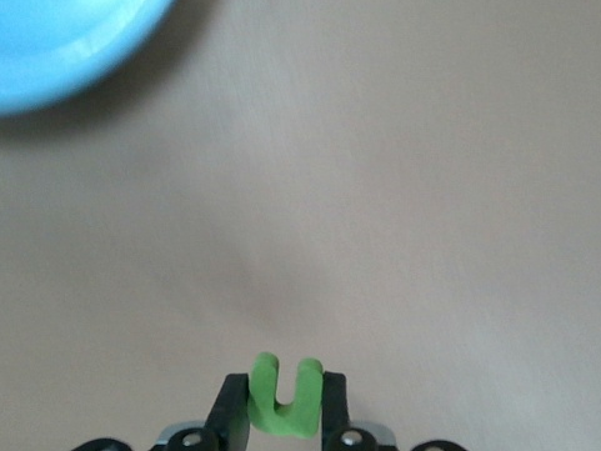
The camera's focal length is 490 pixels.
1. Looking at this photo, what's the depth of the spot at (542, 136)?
21.9cm.
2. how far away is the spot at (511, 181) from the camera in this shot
21.9cm.
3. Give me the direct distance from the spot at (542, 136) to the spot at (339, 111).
9.4cm.
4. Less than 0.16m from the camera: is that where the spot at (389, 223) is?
No.
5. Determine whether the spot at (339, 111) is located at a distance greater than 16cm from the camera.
Yes.
